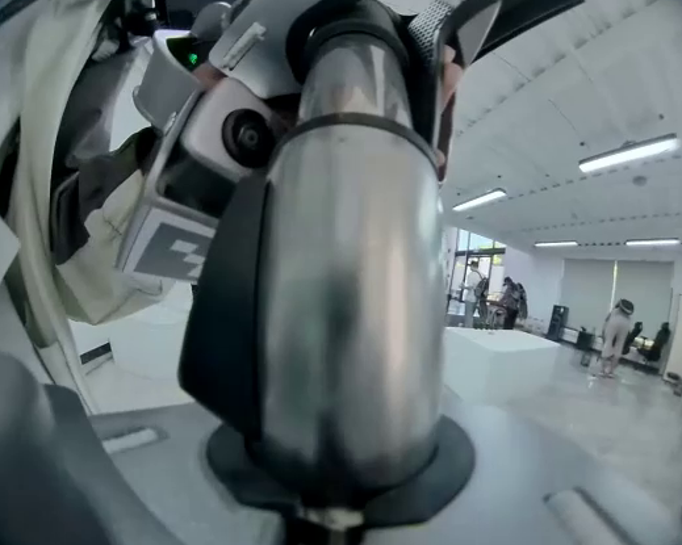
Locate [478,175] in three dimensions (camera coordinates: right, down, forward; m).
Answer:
(2.269, -1.632, 2.690)

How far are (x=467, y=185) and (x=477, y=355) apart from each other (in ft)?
10.061

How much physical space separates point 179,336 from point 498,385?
9.207ft

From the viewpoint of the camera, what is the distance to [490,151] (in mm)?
2059

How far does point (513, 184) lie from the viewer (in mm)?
2565

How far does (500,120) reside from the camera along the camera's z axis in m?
1.497

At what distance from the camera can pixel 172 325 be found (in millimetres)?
1251

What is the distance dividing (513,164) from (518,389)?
9.694 ft

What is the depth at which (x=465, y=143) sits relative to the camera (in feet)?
6.848

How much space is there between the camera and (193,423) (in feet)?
2.757

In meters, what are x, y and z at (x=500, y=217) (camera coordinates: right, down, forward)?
(3.850, -1.375, 3.940)

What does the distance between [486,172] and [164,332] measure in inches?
174.59

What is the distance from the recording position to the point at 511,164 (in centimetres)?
213.1

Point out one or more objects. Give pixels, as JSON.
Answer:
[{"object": "shiny silver wand", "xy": [346, 272]}]

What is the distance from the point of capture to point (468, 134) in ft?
6.284
